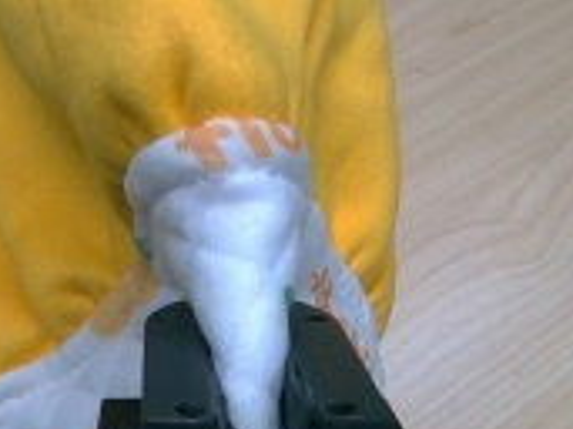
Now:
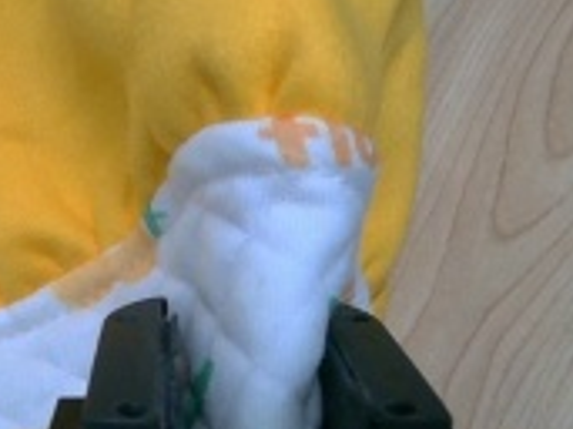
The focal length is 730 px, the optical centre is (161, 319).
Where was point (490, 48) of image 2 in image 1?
out of view
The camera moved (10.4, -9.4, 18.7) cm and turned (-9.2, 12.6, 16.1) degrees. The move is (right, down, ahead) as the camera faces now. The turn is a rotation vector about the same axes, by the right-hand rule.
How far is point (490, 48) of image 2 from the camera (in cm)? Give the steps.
Same point in image 1: out of view, so can't triangulate
Estimated depth ~ 19.0 cm
